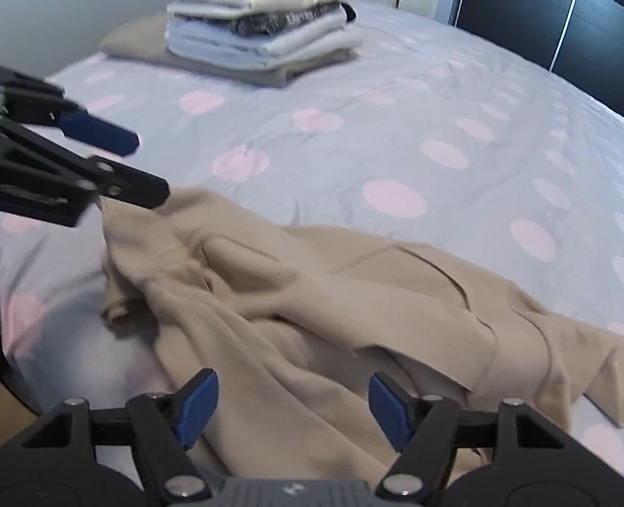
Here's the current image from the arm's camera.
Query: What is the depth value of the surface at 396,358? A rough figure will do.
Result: 9 inches.
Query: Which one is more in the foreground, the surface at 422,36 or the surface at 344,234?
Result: The surface at 344,234.
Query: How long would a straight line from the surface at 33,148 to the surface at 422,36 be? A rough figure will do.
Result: 49 inches.
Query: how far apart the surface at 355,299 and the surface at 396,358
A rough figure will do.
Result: 2 inches.
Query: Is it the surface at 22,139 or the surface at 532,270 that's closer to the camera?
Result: The surface at 22,139.
